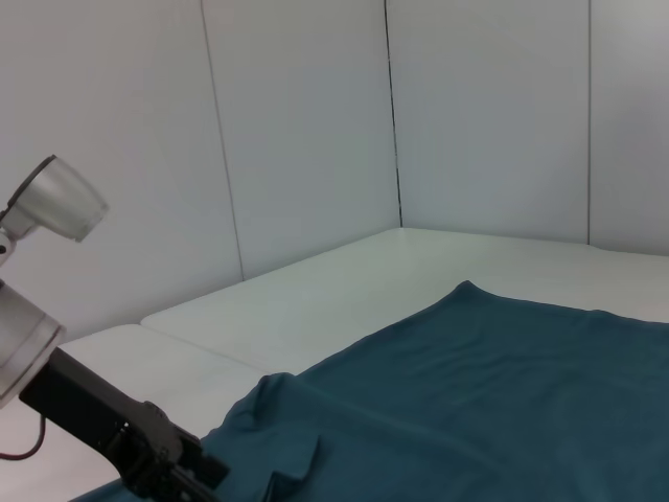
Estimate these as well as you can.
> Who's closer to the camera, pixel [524, 224] or pixel [454, 325]? Reply in plain English.
Pixel [454, 325] is nearer the lens.
> I want to know how far pixel [115, 378] is from the camera. Give it in meters. Reply in plain English.
Somewhere near 0.713 m.
> Estimate the camera's range to pixel [528, 112]. Give it in meters. Reply in plain English.
Estimated at 1.048 m.
